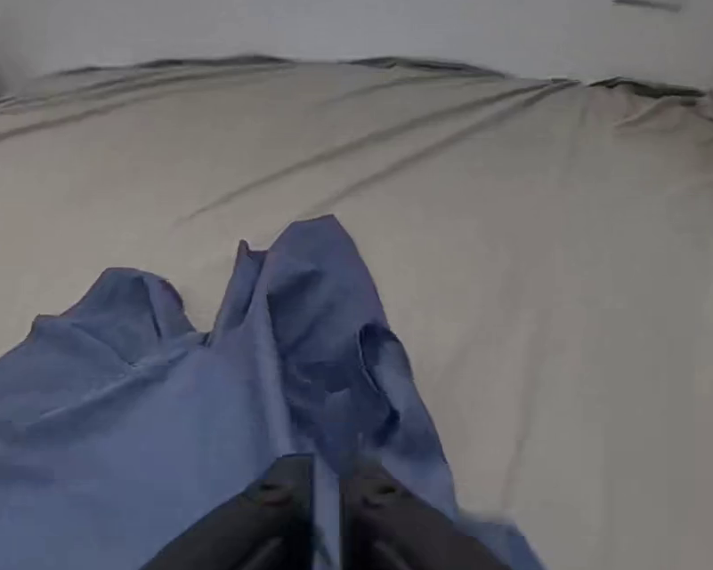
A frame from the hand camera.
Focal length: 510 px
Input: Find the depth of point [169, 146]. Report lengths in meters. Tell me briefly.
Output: The estimated depth of point [169, 146] from the camera is 0.756 m.
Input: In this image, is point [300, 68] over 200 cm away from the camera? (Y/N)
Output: N
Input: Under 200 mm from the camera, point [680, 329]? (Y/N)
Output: N
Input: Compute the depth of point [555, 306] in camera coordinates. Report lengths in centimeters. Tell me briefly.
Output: The distance between the lens and point [555, 306] is 44.5 cm.
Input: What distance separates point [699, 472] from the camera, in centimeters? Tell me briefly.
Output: Seen from the camera, point [699, 472] lies at a depth of 29.7 cm.
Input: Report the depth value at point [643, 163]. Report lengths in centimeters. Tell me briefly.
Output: The range from the camera to point [643, 163] is 69.9 cm.
